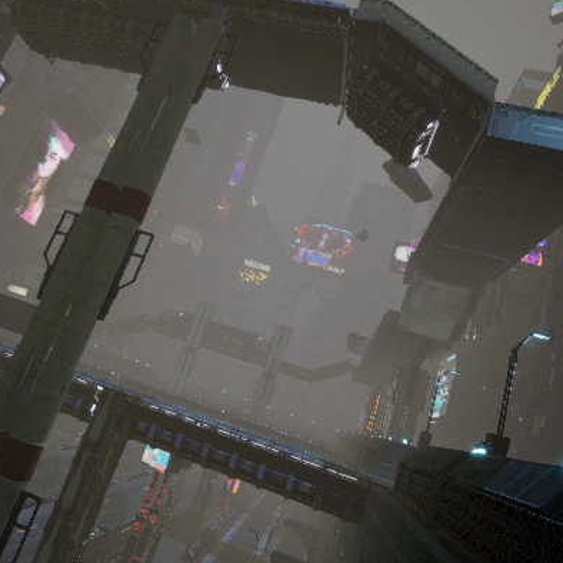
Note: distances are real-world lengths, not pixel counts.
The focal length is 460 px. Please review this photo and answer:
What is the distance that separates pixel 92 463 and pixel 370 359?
42.2 meters

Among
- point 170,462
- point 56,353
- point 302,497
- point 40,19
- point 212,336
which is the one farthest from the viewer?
point 212,336

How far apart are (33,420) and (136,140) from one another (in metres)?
10.3

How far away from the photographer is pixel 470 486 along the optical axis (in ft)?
32.2

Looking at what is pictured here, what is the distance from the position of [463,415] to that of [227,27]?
44024mm

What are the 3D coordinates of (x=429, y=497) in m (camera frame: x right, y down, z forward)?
(3.88, 5.70, 12.25)

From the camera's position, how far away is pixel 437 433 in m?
55.6

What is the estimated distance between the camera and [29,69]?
61122 millimetres

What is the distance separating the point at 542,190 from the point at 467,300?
15.9 m

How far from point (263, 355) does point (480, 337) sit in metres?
36.0

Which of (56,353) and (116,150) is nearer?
(56,353)

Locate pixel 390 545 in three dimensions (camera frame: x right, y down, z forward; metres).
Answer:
(3.16, 7.68, 13.50)

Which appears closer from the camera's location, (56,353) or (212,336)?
(56,353)

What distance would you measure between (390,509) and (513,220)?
52.8 feet

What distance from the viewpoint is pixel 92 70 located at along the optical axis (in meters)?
64.7

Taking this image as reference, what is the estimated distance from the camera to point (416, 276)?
3568 centimetres

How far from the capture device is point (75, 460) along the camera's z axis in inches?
821

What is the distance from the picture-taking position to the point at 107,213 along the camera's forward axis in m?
16.4

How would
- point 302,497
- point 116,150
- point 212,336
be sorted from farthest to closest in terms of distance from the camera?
1. point 212,336
2. point 302,497
3. point 116,150

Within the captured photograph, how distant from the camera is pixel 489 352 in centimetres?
4639

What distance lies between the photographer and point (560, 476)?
7280 millimetres

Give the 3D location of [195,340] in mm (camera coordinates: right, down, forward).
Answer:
(-14728, 9966, 76775)
